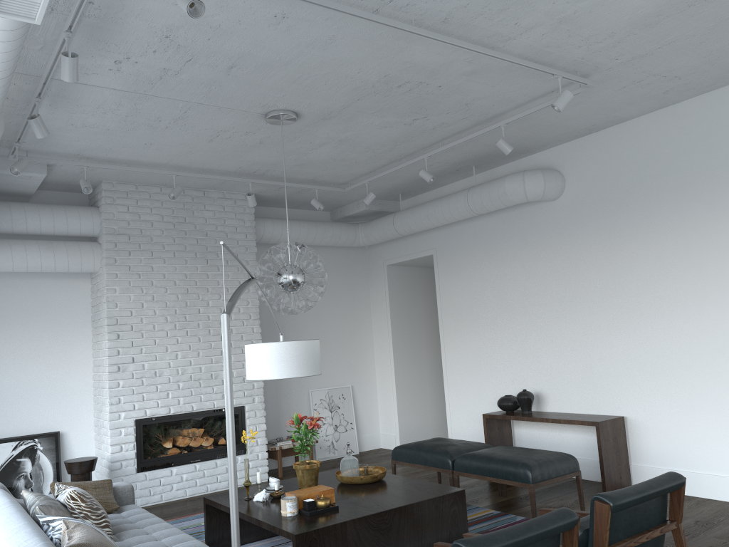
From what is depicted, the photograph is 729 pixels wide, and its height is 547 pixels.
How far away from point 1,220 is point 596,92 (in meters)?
5.32

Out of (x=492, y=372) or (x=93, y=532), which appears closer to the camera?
(x=93, y=532)

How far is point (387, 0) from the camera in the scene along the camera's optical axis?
3.36m

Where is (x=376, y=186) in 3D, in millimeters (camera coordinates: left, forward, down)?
(-145, 7351, -1015)

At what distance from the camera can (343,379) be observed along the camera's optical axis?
8339 mm

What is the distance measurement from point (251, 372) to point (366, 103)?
234 centimetres

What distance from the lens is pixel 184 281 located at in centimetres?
665

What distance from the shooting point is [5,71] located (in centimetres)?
284

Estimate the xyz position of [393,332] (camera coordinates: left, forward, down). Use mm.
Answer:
(-384, 8416, 783)

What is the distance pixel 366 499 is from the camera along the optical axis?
13.6 feet

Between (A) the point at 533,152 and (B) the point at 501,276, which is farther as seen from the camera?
(B) the point at 501,276

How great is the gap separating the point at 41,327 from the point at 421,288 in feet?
15.5

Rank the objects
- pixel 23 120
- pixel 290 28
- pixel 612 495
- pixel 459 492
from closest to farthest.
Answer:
pixel 612 495
pixel 290 28
pixel 459 492
pixel 23 120

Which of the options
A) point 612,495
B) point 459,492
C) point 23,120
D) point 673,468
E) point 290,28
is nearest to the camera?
point 612,495

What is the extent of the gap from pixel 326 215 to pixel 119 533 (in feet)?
17.6

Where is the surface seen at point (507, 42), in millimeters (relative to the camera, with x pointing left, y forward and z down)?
(-892, 3944, -1443)

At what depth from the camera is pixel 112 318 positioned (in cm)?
619

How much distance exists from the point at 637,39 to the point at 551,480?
10.3 feet

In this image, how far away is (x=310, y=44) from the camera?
378 centimetres

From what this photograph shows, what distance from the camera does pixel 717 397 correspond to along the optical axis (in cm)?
500

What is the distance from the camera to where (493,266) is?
6.93m

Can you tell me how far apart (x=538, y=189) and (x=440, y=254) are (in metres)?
1.81

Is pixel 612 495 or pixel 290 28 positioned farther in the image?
pixel 290 28
